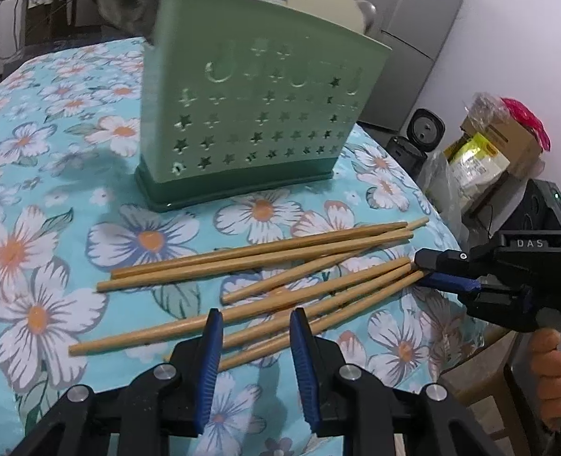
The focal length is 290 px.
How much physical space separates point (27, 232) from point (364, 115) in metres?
2.14

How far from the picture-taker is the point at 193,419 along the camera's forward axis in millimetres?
56

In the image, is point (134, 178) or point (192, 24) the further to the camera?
point (134, 178)

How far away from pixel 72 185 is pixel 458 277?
29.7 centimetres

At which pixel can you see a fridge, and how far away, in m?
(412, 28), 1.464 m

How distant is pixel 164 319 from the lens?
0.406 ft

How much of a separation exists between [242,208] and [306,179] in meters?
0.08

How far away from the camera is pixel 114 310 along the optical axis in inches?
4.62

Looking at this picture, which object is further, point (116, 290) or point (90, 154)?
point (90, 154)

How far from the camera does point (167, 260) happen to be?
0.15 metres

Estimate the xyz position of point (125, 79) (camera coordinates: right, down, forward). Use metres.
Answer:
(-0.198, -0.203, 0.306)

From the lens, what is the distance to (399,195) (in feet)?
0.96

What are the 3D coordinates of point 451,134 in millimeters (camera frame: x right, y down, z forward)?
(1290, -717, 1812)

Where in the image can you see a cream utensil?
(323, 4)

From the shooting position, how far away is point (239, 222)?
0.19 m

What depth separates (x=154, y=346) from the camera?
11.3cm

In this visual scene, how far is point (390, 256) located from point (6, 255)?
0.27 meters

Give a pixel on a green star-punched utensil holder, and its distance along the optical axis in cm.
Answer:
(252, 112), 17.1 cm

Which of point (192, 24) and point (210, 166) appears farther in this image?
point (210, 166)

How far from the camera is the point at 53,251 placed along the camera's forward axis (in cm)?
12.3
